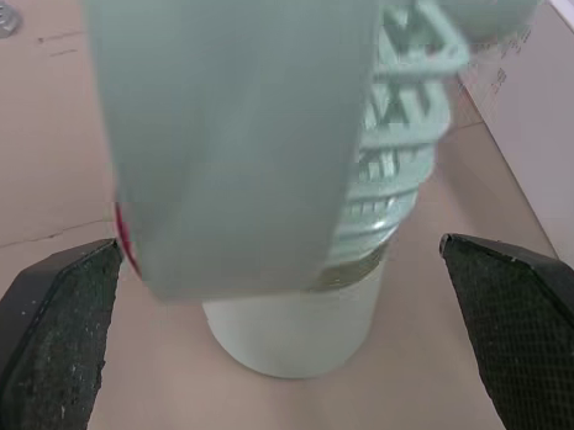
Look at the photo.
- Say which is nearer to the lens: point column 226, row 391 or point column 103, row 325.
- Point column 103, row 325.
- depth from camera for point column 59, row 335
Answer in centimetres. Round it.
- 7 centimeters.
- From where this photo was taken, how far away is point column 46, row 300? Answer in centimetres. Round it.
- 7 centimeters.
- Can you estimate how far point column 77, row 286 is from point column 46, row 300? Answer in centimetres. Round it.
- 1 centimeter.
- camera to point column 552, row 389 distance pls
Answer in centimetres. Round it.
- 7 centimeters.
